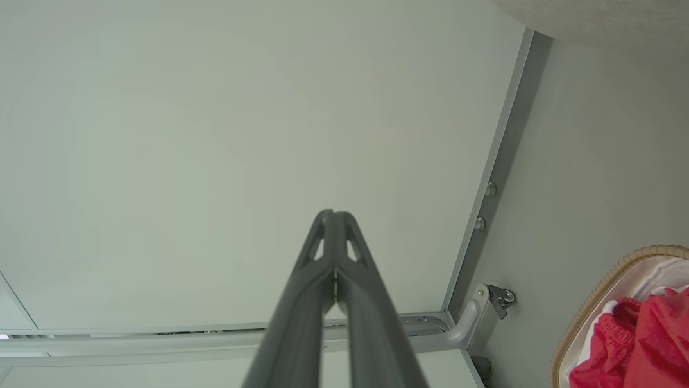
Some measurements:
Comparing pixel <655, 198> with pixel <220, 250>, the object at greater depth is pixel <220, 250>.
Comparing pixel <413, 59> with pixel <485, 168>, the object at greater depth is pixel <485, 168>.
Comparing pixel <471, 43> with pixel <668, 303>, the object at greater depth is pixel <471, 43>.
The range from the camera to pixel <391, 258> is 32.9in.
